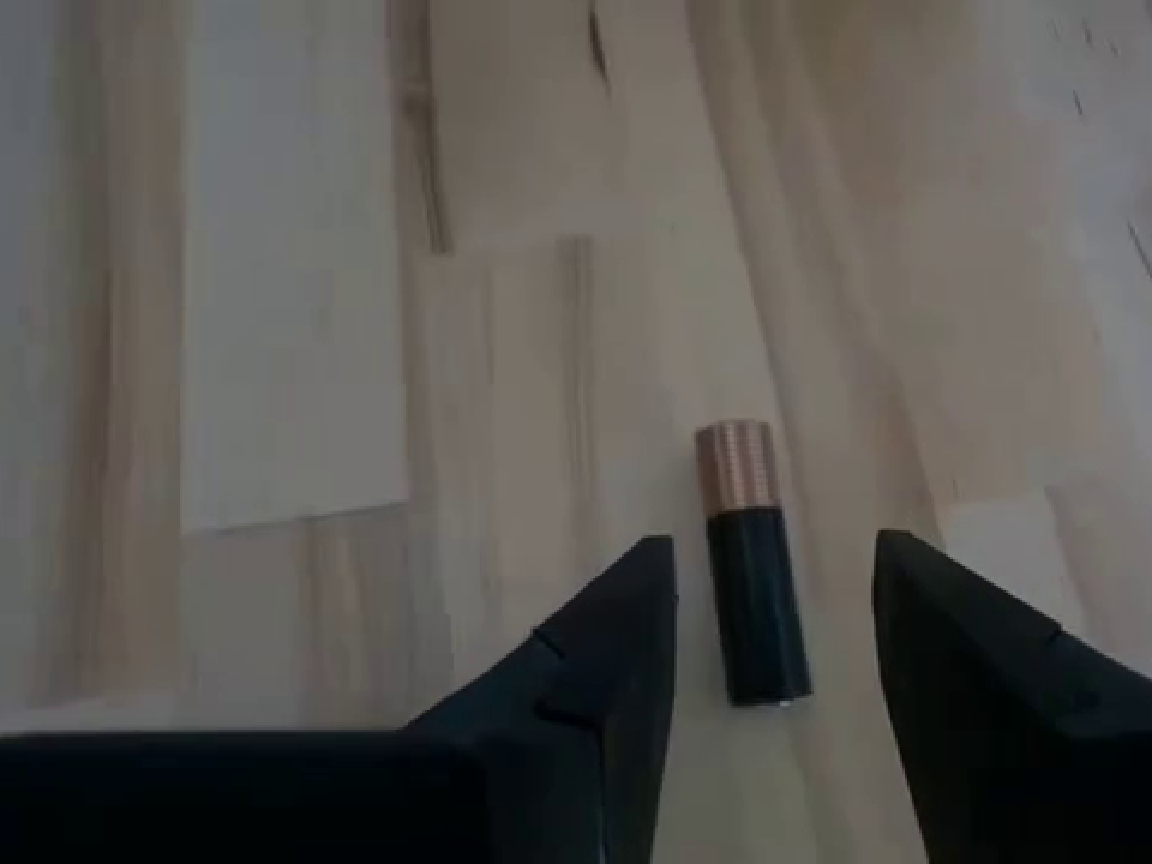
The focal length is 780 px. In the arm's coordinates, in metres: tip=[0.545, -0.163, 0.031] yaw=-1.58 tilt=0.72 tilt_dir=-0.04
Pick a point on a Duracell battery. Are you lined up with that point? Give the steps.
Duracell battery: at (740, 483)
Spot straight below the gripper: (744, 595)
Offset right in the image ~ 0.000 m
Offset up in the image ~ 0.020 m
Image right, in the arm's axes = (cos(yaw), sin(yaw)) = (cos(-1.58), sin(-1.58)) = (-0.009, -1.000)
Image up, in the arm's axes = (-sin(yaw), cos(yaw)) = (1.000, -0.009)
Move = offset right * image right + offset up * image up = 0.000 * (-0.009, -1.000) + 0.020 * (1.000, -0.009) = (0.020, 0.000) m
Target = tip + move = (0.545, -0.163) + (0.020, 0.000) = (0.565, -0.163) m
Length of the move = sqrt(0.020**2 + 0.000**2) = 0.02000 m
Lined up (within 0.02 m)? 0.02000 >= 0.02, so no
